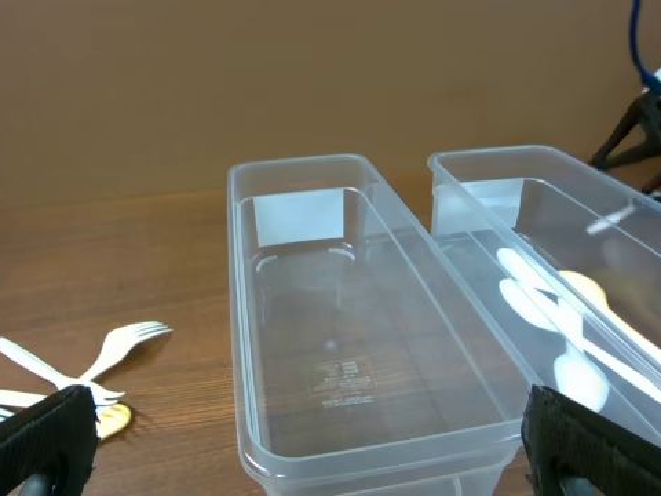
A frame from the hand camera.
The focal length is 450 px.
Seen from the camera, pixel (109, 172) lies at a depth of 57 centimeters.
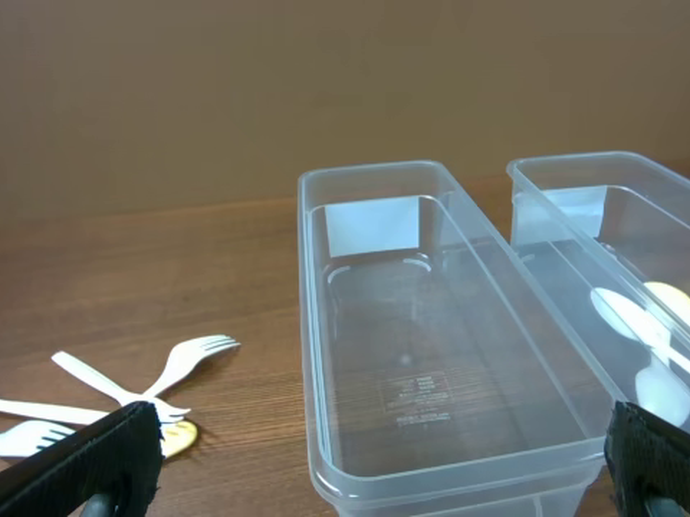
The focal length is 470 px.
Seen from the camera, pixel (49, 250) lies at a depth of 54 centimeters.
